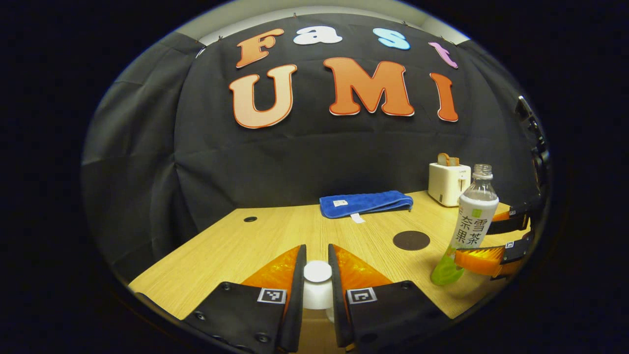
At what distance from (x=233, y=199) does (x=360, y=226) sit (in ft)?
1.863

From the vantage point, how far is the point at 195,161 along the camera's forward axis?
21.97 inches

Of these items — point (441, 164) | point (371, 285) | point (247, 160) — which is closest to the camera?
point (371, 285)

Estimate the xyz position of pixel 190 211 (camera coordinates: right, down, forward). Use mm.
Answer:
(-620, 180, 588)

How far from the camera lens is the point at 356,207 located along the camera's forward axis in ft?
1.740

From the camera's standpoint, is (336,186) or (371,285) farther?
(336,186)

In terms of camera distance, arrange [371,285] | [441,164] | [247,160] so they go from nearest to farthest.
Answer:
[371,285], [441,164], [247,160]

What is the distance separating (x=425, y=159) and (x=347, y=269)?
25.34 inches

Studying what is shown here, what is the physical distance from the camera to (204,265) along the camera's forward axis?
0.789 ft

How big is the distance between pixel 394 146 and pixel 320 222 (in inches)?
16.65

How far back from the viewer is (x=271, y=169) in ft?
2.060

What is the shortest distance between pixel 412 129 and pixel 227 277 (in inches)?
30.11

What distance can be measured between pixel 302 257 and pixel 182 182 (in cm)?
75.6

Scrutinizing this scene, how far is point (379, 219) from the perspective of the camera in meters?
0.458

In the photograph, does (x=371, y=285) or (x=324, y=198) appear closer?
(x=371, y=285)

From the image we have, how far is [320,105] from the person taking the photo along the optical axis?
0.542 metres

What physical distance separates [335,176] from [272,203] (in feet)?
0.996

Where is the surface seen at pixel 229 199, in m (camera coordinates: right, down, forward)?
(-0.403, 0.104, 0.657)

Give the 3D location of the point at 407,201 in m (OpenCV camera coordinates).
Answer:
(0.314, 0.084, 0.469)

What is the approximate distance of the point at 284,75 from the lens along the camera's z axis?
0.509m

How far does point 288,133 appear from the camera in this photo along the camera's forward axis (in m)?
0.583

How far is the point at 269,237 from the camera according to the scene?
410 mm

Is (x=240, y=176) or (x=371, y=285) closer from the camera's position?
(x=371, y=285)
